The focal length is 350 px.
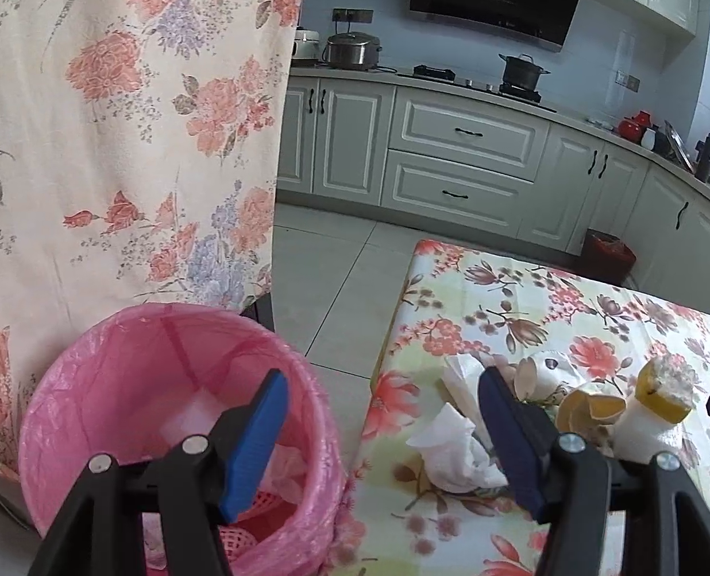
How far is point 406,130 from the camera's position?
1570mm

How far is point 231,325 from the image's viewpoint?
27.4 cm

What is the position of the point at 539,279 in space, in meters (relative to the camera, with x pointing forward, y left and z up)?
(0.489, -0.280, 0.014)

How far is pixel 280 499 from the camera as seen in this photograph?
0.930ft

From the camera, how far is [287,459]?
29.1cm

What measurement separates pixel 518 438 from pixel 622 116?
244.0 centimetres

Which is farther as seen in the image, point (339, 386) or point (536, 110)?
point (536, 110)

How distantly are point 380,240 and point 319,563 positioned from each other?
165.3 cm

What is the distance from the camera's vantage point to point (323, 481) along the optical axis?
0.578ft

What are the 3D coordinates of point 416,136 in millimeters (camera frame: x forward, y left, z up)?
(1575, -284, 731)

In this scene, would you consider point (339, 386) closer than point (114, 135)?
No

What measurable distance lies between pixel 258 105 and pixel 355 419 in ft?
2.720

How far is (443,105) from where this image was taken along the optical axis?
1.453m

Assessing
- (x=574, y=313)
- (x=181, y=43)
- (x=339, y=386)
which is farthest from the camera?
(x=339, y=386)

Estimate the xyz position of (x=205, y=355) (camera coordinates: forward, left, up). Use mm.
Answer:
(303, 139, -62)

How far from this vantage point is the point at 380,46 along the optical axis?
1620 mm

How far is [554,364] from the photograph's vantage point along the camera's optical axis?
0.289 m

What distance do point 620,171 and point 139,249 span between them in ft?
6.249

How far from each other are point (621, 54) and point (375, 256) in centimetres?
199.4

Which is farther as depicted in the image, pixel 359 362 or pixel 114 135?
pixel 359 362

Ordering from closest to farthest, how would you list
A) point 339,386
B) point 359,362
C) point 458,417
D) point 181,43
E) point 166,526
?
point 166,526, point 458,417, point 181,43, point 339,386, point 359,362

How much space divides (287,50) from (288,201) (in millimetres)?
1516

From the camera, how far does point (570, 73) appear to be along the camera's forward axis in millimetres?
1525
